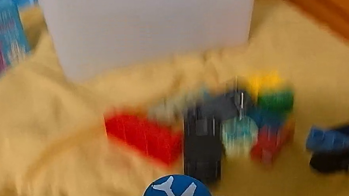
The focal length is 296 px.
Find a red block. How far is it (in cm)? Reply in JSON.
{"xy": [144, 136], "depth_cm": 24.2}
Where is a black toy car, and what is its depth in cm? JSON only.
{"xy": [203, 144], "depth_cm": 24.3}
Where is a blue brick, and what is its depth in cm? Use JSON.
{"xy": [327, 138], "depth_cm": 19.3}
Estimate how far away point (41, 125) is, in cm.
27.4
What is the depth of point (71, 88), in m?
0.32
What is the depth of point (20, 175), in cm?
23.9
